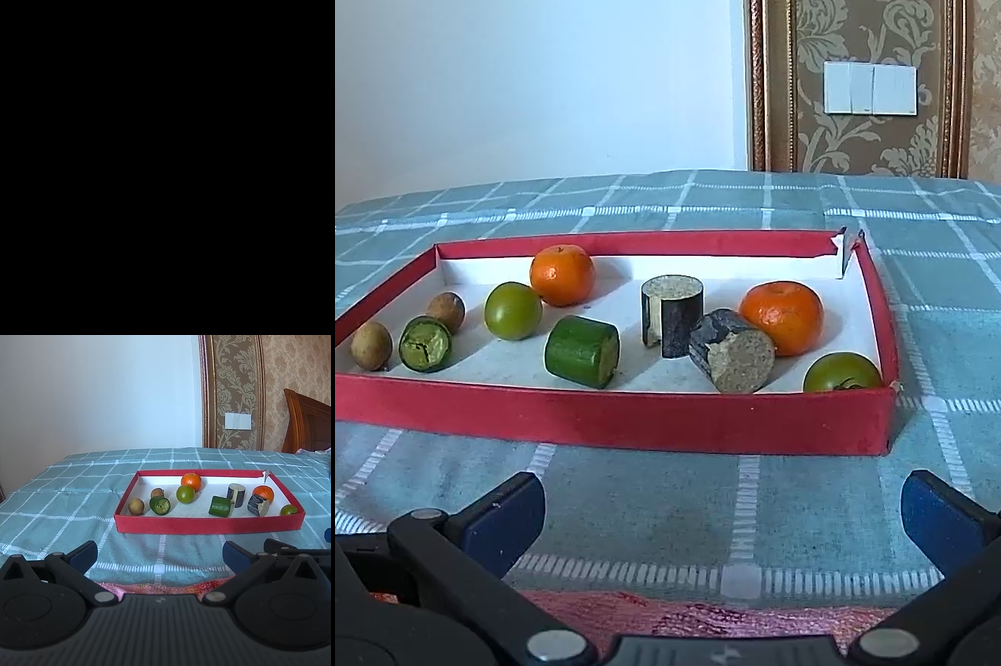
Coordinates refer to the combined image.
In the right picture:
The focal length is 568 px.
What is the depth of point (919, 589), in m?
0.170
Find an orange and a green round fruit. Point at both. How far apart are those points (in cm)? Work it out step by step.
Orange: pixel (562, 274), depth ≈ 34.5 cm
Green round fruit: pixel (512, 310), depth ≈ 30.9 cm
Gap across the image ≈ 3.1 cm
Depth gap = 34.5 − 30.9 = 3.6 cm
Straight-line distance = √(gap across the image² + depth gap²) = √(3.1² + 3.6²) = 4.8 cm
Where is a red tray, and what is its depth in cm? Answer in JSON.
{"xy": [594, 418], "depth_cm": 22.6}
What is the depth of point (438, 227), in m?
0.558
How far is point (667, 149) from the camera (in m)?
0.931
